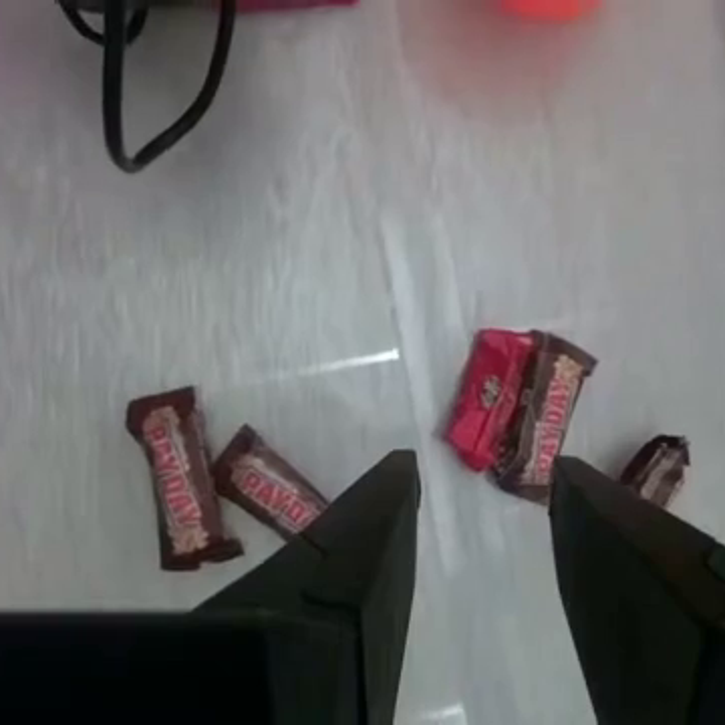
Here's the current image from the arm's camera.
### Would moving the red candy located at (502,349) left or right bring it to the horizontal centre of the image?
left

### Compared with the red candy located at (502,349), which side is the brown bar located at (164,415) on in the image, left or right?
left

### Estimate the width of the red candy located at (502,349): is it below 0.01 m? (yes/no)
no

